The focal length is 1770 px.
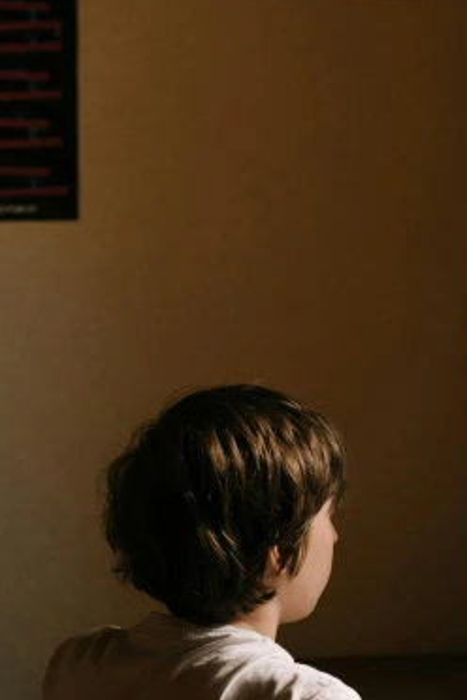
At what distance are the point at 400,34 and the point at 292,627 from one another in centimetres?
90

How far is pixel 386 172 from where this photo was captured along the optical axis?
2624 millimetres

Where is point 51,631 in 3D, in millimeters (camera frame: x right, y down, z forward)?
(-267, 413, 2603)

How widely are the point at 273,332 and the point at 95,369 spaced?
0.89 feet

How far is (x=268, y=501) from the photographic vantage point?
160 centimetres

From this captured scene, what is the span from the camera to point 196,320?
8.53 ft

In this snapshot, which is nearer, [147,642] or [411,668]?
[147,642]

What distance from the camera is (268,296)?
261 centimetres

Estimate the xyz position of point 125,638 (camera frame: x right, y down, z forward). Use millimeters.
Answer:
(-99, 265, 1622)

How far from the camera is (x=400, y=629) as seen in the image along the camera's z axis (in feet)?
8.83

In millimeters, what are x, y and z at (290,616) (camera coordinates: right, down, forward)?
(56, 257, 1706)

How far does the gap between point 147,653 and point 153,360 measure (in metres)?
1.05

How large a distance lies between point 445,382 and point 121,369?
49 centimetres

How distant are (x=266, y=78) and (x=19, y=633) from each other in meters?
0.89

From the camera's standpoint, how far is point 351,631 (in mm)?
2679

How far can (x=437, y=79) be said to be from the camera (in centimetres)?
262

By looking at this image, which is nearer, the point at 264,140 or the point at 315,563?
the point at 315,563

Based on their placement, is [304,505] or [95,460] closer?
[304,505]

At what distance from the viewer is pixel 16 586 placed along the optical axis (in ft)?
8.51

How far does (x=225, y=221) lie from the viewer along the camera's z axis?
2596 mm

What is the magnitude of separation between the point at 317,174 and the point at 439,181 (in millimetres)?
186
